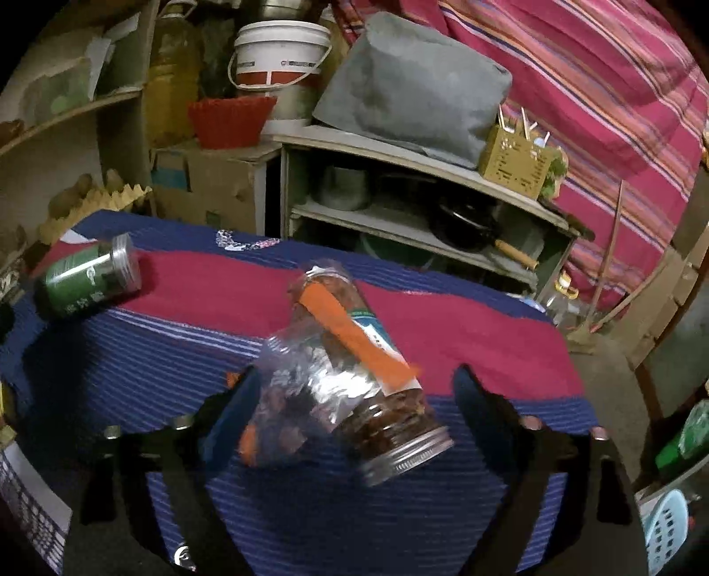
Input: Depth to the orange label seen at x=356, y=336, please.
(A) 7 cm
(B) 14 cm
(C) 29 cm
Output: B
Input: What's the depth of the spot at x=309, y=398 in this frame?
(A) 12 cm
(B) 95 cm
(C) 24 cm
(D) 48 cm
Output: A
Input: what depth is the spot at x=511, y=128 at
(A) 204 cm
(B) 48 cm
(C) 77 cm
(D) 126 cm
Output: B
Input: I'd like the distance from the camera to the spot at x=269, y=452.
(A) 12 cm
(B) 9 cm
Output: A
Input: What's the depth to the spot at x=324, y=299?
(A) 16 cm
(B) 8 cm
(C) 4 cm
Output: A
